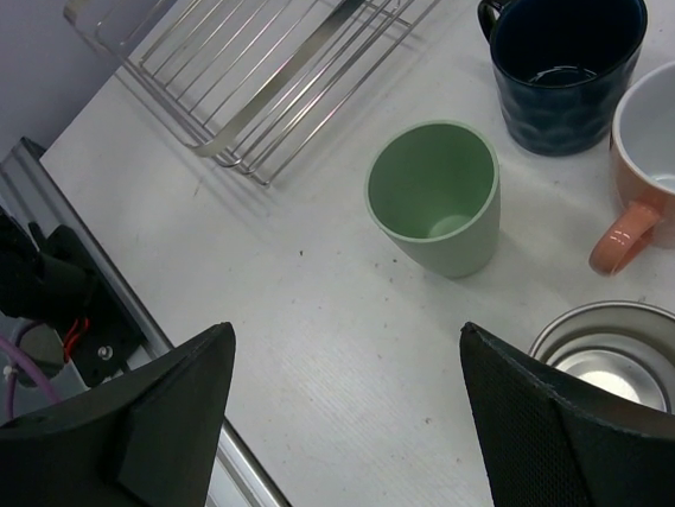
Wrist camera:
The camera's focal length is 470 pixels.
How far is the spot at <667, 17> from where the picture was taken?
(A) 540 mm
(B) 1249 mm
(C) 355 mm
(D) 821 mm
(C)
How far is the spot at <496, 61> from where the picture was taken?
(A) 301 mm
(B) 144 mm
(A)
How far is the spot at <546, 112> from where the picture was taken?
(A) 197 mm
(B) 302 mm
(B)
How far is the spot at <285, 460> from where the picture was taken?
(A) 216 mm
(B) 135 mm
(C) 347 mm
(C)
